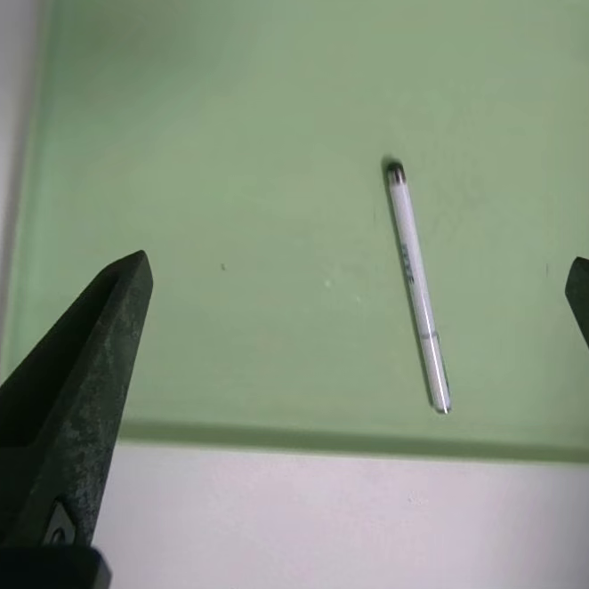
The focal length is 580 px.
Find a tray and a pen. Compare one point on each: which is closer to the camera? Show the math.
Tray: pixel (119, 97), depth ≈ 24.5 cm
Pen: pixel (417, 286), depth ≈ 30.2 cm
Compare the depths: 24.5 < 30.2
Closer: tray
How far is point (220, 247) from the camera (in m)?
0.271
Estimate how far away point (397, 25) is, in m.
0.275
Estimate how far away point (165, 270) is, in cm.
26.6
